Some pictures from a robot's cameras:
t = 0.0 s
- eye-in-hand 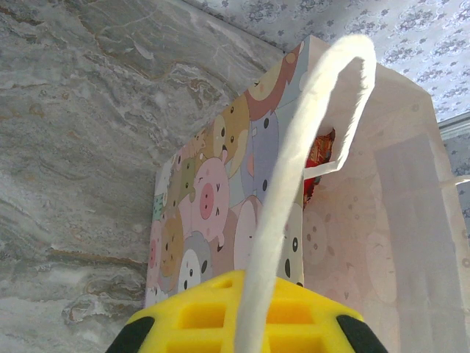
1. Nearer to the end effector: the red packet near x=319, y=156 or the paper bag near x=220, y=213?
the paper bag
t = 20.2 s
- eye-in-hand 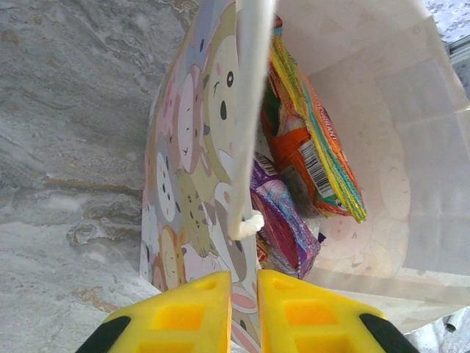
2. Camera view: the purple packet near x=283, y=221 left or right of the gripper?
right
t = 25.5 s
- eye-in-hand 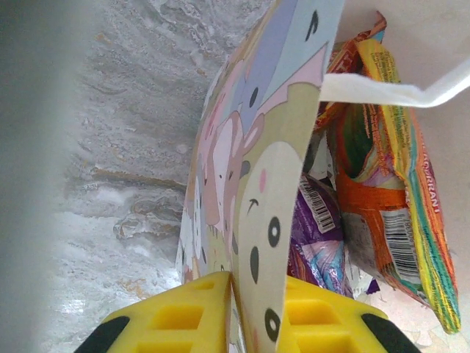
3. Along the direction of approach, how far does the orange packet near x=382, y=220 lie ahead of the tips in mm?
~56 millimetres
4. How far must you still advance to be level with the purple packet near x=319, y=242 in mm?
~61 millimetres
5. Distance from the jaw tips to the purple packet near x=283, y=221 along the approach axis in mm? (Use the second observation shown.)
~92 millimetres
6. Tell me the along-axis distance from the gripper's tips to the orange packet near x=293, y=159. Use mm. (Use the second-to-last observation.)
~124 millimetres
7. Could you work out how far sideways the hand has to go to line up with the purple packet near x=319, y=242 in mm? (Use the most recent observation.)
right by 44 millimetres
